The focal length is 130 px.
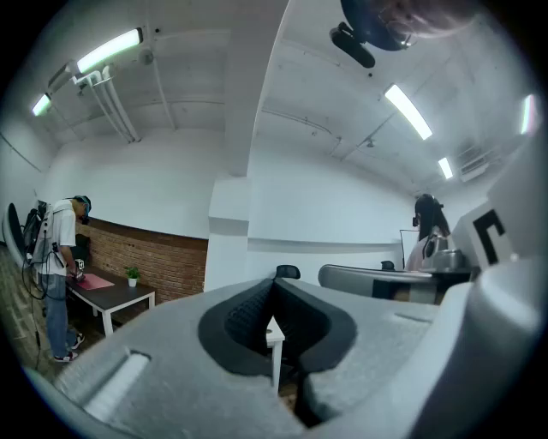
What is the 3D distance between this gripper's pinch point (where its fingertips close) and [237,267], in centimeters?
128.3

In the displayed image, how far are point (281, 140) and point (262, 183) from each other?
948mm

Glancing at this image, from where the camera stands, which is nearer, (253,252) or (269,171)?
(253,252)

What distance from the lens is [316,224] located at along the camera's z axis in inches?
64.95

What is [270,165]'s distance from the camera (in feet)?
5.662

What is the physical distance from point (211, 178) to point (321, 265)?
6.058 ft

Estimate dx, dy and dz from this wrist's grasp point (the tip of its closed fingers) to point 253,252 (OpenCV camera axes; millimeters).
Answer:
(-251, 369, 1395)

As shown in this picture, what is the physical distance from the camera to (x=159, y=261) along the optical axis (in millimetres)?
1185

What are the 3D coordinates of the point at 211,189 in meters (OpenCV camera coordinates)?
(-0.758, -0.329, 1.448)

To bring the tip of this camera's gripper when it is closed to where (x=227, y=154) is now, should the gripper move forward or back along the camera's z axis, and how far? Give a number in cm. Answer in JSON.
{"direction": "forward", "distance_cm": 98.5}

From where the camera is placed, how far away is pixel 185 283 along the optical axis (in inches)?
47.76

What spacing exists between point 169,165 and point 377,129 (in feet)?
10.343

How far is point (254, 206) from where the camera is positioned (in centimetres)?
149.7

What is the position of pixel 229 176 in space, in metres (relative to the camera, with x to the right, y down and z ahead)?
(-0.484, -0.449, 1.339)

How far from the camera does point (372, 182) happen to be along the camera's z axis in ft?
7.730

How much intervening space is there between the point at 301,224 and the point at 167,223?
5.210ft

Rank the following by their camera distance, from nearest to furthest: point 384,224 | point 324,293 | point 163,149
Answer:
1. point 324,293
2. point 163,149
3. point 384,224

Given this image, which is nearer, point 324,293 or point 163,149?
point 324,293

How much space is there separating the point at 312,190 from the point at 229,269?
4.823 ft

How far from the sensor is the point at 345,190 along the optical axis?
2.004 metres

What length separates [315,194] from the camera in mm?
1793

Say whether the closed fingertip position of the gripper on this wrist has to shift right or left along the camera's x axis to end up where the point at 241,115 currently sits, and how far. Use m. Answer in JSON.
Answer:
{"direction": "left", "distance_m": 0.232}

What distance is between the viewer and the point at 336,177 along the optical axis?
2.033 m

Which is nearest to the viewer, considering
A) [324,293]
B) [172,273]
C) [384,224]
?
[324,293]

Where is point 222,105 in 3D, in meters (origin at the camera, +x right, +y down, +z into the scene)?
(-0.707, -1.516, 1.367)

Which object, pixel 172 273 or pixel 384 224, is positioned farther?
pixel 384 224

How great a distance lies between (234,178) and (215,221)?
503mm
